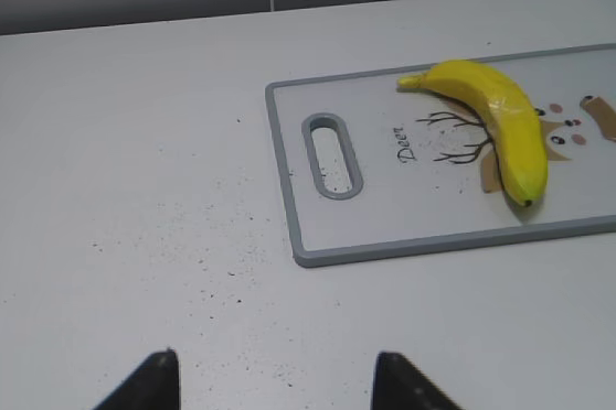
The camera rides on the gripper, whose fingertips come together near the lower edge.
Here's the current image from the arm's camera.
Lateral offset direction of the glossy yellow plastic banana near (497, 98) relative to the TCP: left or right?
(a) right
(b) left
a
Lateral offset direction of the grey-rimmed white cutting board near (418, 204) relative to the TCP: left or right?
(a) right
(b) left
a
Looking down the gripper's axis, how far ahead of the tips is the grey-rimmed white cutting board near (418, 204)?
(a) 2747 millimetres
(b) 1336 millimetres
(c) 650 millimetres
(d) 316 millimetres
d
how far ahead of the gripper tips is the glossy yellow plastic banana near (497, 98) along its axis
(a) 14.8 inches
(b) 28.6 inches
a
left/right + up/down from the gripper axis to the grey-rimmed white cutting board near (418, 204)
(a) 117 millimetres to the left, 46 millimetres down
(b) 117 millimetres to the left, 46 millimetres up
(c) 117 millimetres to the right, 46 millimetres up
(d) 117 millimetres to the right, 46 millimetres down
d
